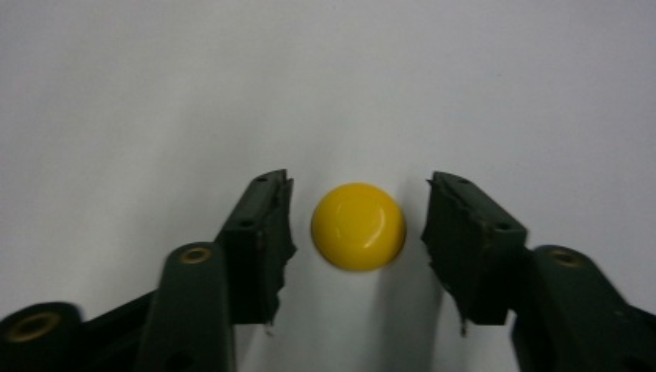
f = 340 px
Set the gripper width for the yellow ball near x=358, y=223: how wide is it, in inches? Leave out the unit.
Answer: 1.2
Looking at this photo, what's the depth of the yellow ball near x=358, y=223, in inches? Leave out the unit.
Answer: 4.1
